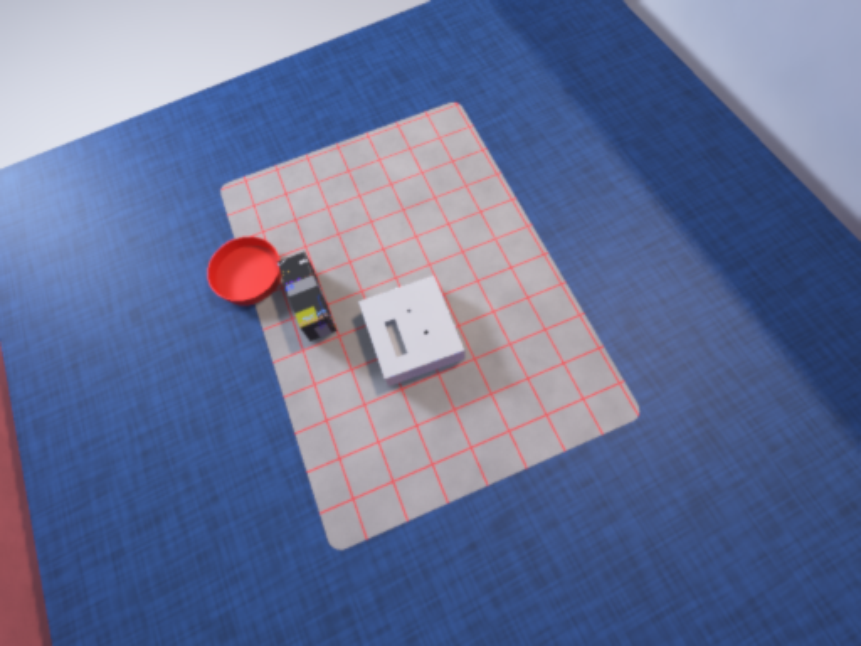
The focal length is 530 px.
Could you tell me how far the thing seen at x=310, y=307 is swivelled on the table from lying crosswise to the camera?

67°

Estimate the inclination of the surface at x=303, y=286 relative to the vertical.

90°

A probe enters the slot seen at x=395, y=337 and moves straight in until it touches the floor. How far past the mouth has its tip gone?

1 centimetre

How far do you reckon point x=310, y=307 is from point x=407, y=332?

10 centimetres

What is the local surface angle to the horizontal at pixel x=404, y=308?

0°

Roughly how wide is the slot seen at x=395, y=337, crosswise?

1 centimetre

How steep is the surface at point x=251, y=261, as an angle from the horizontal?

0°

